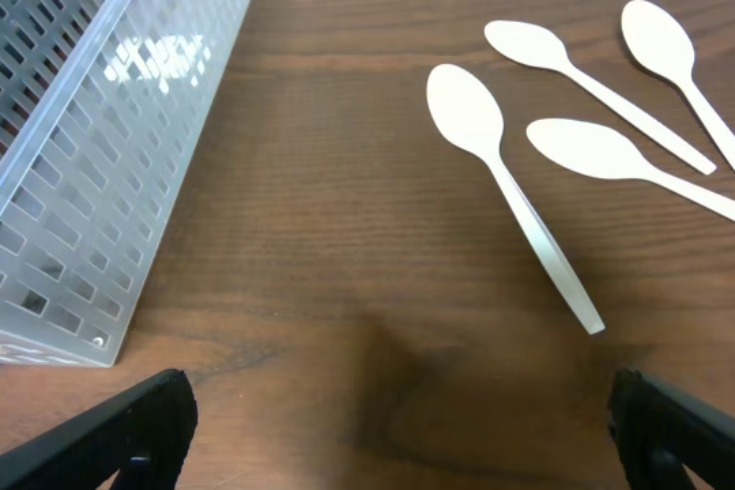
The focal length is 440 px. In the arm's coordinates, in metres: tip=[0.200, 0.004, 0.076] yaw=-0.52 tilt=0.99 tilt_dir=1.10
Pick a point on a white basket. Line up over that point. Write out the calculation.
White basket: pixel (93, 72)
Where the gripper would land: (409, 455)
Error right in the picture ≈ -0.123 m
Error up in the picture ≈ 0.130 m
Picture right, in the arm's axes = (cos(yaw), sin(yaw)) = (cos(-0.52), sin(-0.52)) = (0.868, -0.497)
Picture up, in the arm's axes = (-sin(yaw), cos(yaw)) = (0.497, 0.868)
Move = error right · picture right + error up · picture up = -0.123 · (0.868, -0.497) + 0.130 · (0.497, 0.868) = (-0.042, 0.174) m
Goal = tip + move = (0.200, 0.004) + (-0.042, 0.174) = (0.158, 0.178) m
Distance to move = √((-0.042)² + 0.174²) = 0.179 m
Lined up before moving (within 0.02 m)? 0.179 ≥ 0.02, so no
